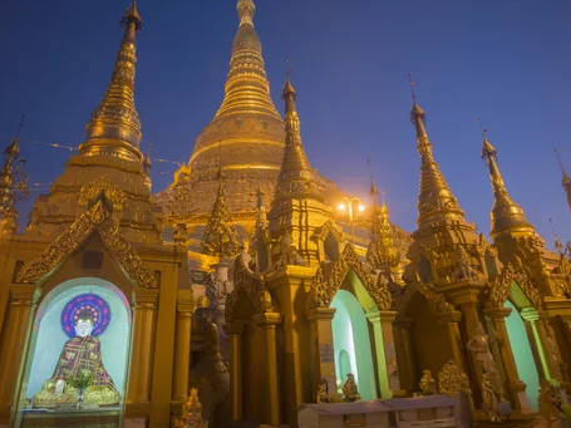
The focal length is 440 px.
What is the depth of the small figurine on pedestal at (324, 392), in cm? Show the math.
Edges: (323, 378), (323, 403)
Actual span ~ 38.2 cm
Span in pixels = 403 - 378 = 25 px
Distance = focal length * actual span / span in pixels = 440 * 38.2 / 25 = 672.3 cm
